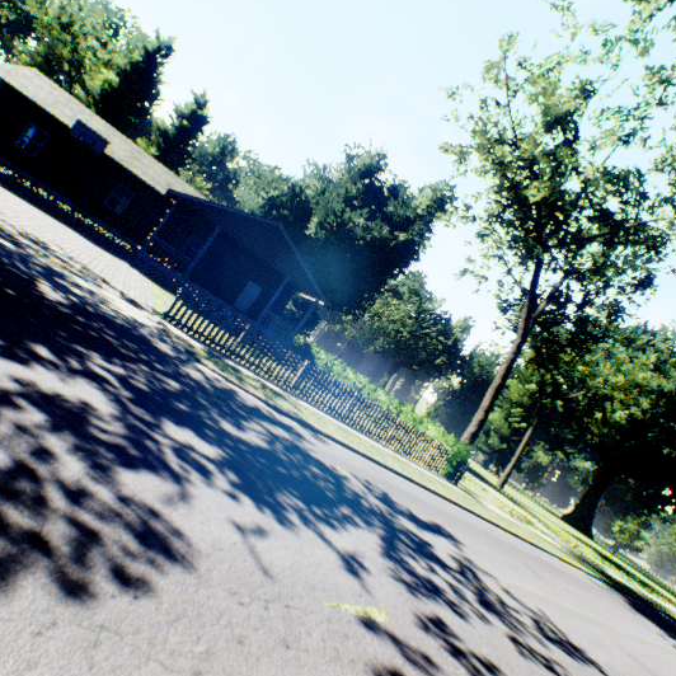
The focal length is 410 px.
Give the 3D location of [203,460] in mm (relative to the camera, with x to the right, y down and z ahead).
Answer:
(-1617, 1464, 4966)

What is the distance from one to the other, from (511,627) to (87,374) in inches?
275

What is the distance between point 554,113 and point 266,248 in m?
16.1

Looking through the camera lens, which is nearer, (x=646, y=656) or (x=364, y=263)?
(x=646, y=656)

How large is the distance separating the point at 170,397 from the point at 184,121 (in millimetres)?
60634

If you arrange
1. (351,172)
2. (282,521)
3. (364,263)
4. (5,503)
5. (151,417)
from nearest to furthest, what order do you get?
1. (5,503)
2. (282,521)
3. (151,417)
4. (364,263)
5. (351,172)

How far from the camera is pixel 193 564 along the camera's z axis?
3.19 metres

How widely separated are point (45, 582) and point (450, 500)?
1345 centimetres

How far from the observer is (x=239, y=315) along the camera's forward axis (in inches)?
958

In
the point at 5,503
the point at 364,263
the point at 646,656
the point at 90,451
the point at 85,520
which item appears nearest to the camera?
the point at 5,503

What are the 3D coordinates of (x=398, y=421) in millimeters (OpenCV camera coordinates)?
(2462, 3361, 16843)

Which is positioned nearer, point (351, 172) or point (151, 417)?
point (151, 417)

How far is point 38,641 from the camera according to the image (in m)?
2.02

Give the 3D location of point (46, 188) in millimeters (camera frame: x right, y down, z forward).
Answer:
(-16650, -8564, 22698)

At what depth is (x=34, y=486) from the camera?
290 centimetres

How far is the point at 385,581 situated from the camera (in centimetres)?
506

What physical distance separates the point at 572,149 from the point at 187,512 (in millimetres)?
23249

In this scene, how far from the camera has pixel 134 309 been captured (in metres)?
10.9

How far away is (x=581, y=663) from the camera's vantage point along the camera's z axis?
6700mm

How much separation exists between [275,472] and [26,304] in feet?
14.9

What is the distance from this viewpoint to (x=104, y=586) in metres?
2.53

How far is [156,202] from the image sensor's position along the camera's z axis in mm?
25218

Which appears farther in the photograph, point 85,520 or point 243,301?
point 243,301
